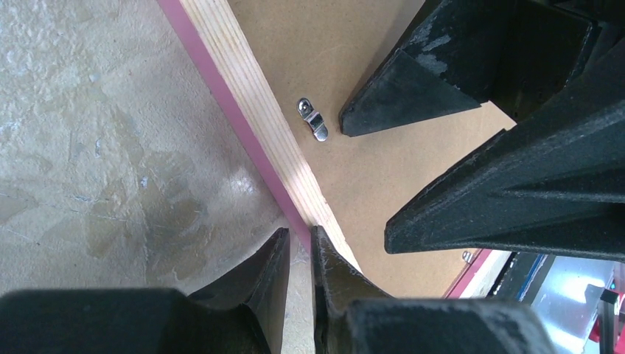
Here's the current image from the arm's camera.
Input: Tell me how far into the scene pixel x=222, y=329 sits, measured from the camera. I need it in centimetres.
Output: around 4.5 cm
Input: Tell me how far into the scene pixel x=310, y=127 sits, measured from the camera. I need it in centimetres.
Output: around 15.2 cm
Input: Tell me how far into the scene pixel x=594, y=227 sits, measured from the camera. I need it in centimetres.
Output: around 9.8 cm
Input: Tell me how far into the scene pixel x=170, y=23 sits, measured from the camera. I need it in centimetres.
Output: around 11.5 cm
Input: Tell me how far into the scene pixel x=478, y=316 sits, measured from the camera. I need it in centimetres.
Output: around 3.2 cm
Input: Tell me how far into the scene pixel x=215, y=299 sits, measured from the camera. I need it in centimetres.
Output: around 6.9 cm
